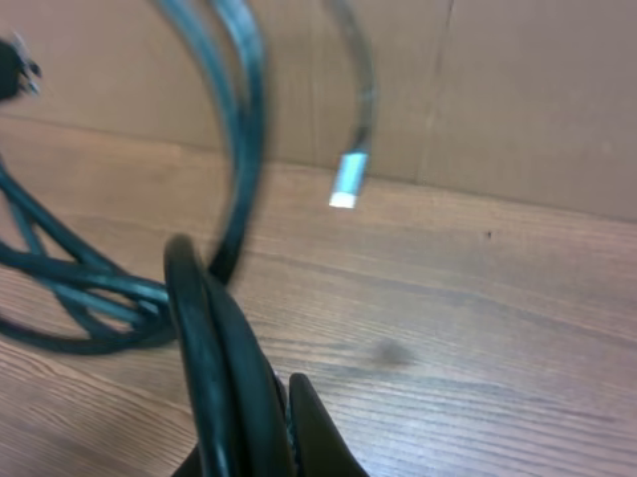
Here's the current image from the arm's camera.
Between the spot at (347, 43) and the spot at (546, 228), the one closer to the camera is the spot at (347, 43).
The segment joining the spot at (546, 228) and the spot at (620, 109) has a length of 16.5 cm.
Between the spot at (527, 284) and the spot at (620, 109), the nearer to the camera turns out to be the spot at (620, 109).
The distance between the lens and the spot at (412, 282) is 54.0 cm.
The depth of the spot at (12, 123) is 76.2 cm.
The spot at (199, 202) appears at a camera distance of 63.1 cm.
